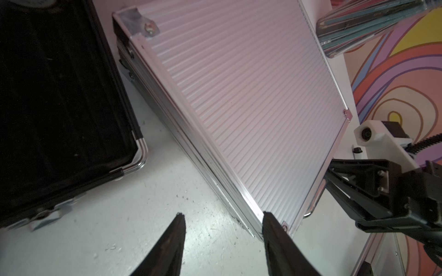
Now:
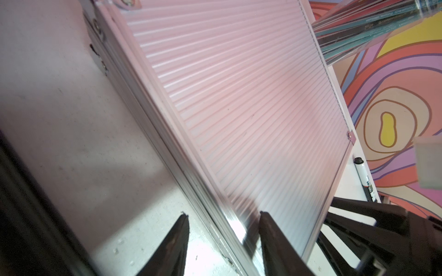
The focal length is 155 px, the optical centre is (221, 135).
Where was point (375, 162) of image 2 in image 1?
hidden
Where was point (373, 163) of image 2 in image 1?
hidden
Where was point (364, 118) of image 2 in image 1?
[371, 117]
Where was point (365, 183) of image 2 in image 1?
hidden
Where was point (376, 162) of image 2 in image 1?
hidden
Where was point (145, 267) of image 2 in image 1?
on the gripper
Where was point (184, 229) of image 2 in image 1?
on the gripper
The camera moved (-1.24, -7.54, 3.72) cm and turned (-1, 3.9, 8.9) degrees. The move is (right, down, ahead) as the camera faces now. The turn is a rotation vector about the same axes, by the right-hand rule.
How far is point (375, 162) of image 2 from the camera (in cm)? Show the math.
In image 1: hidden, so can't triangulate
Estimated depth ≈ 44.9 cm
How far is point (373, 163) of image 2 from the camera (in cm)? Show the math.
In image 1: hidden, so can't triangulate
Estimated depth ≈ 45.5 cm
